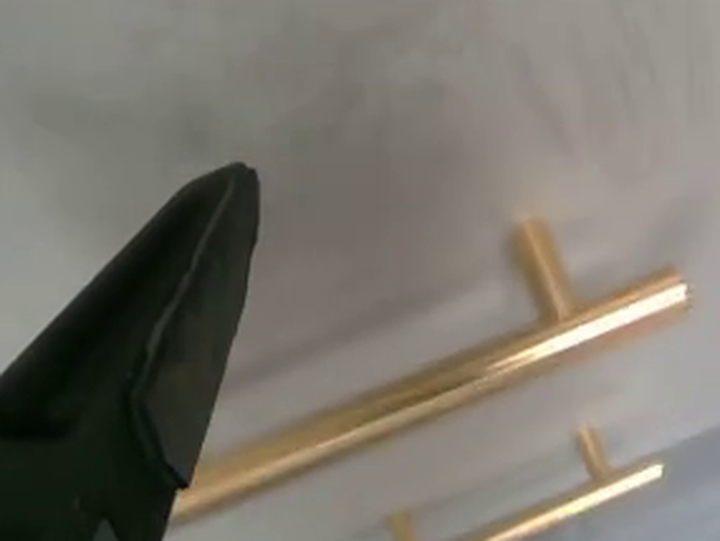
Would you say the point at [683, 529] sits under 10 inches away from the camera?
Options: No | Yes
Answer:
No
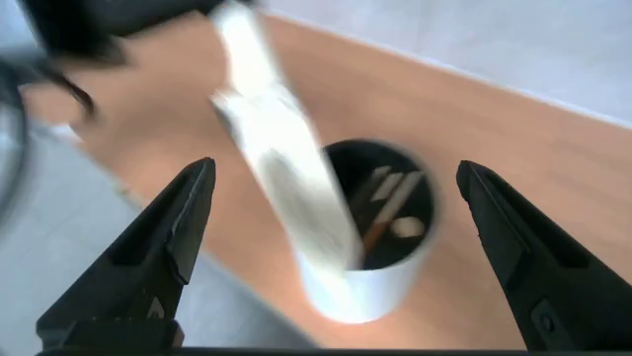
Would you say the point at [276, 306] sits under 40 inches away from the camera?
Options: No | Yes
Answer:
Yes
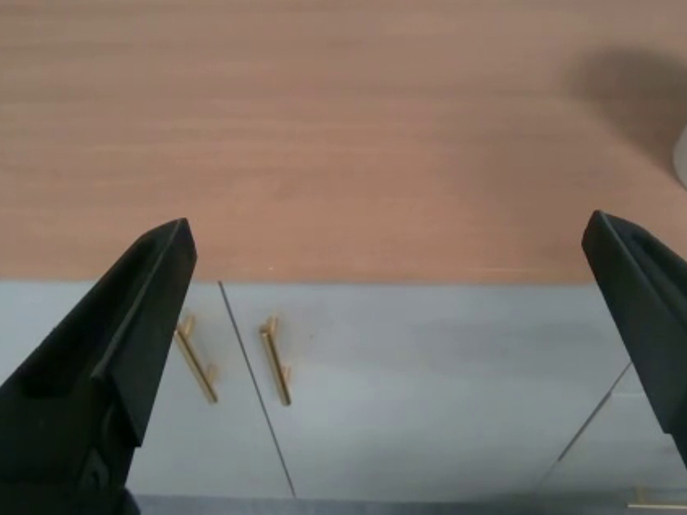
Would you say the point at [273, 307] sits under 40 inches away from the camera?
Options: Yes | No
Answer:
Yes
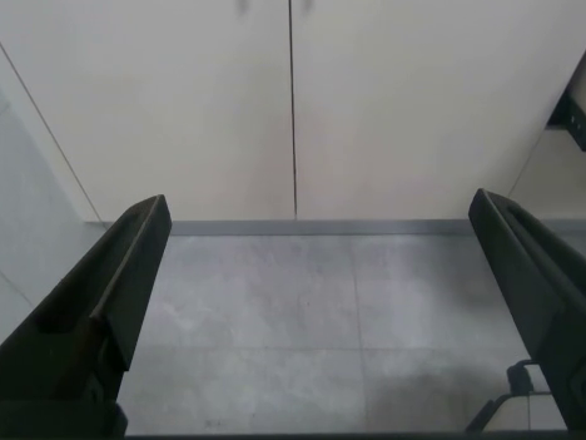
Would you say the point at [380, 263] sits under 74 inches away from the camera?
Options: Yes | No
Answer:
Yes
